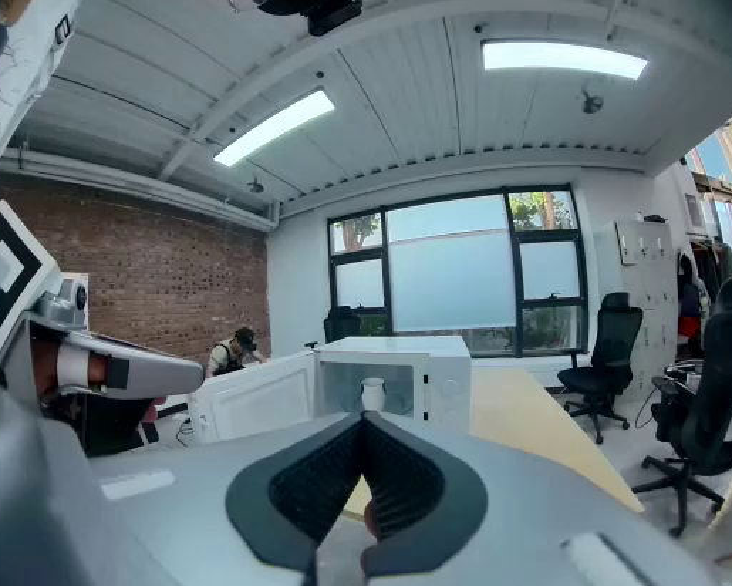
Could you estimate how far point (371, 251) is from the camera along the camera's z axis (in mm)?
3100

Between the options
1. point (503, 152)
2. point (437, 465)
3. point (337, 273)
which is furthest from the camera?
point (337, 273)

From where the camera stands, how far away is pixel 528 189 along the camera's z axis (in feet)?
7.207

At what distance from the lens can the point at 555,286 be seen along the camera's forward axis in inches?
82.14

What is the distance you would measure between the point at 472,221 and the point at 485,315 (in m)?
1.185

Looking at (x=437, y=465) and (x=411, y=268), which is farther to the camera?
(x=411, y=268)

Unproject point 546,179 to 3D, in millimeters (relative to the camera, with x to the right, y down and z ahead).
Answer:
(2147, -1407, 1996)

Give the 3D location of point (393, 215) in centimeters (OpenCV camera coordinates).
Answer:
(37.5, -108.9, 293.7)

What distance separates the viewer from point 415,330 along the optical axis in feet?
9.219

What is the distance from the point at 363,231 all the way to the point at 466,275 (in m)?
1.590

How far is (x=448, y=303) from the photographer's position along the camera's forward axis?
2639mm

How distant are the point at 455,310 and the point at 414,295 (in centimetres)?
57.5

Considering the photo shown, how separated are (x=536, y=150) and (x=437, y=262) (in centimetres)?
186.8

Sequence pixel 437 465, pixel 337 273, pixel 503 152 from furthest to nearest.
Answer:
pixel 337 273 > pixel 503 152 > pixel 437 465

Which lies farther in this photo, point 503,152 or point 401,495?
point 503,152

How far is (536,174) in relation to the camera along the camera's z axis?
2041mm

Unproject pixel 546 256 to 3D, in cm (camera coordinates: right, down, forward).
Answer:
(215.9, -47.9, 213.5)

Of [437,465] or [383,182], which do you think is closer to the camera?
[437,465]

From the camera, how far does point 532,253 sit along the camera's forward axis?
2.209 metres

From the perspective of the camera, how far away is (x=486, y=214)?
2.432 meters

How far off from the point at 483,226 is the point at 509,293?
88.0cm

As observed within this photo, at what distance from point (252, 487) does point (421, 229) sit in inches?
117.21

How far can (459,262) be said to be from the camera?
2.581 m
